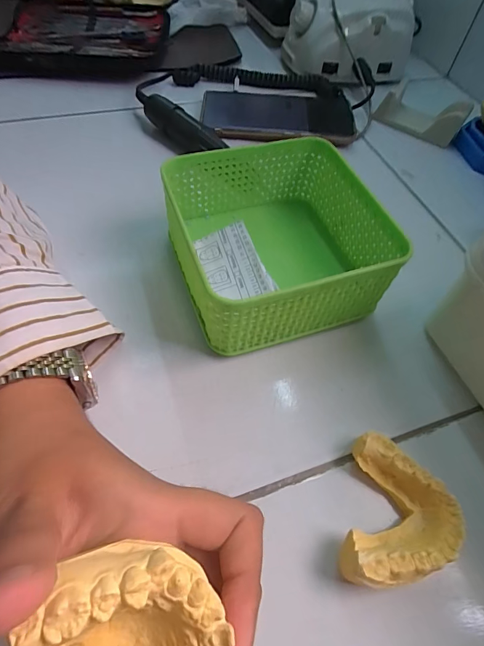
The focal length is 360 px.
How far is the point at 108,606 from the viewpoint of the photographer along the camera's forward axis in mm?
97

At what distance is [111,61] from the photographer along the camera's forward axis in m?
0.399

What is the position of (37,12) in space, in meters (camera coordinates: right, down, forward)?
(-0.259, -0.393, 0.461)

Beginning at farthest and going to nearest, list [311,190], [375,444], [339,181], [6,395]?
1. [311,190]
2. [339,181]
3. [375,444]
4. [6,395]

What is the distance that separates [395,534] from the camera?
18.5 cm

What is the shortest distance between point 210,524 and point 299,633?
9.3 cm

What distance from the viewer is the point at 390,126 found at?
16.21 inches

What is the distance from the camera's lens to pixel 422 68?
477 millimetres

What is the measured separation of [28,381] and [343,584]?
0.179 metres

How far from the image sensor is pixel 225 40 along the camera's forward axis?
0.499m

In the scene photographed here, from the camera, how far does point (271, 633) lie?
0.169 meters

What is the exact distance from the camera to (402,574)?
166 millimetres

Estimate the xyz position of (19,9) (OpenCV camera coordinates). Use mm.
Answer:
(-287, -404, 471)

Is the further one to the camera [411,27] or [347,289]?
[411,27]

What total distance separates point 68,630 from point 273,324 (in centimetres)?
16.3

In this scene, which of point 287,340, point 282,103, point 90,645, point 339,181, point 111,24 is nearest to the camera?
point 90,645

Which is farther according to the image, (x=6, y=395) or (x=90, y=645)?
(x=6, y=395)

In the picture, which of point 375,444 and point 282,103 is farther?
point 282,103

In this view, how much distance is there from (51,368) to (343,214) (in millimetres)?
221

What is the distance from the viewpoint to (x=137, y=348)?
0.795 ft

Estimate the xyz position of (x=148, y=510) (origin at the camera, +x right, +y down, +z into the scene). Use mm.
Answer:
(-32, 64, 125)

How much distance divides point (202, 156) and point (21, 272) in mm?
139

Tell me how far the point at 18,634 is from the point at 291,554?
0.131 meters
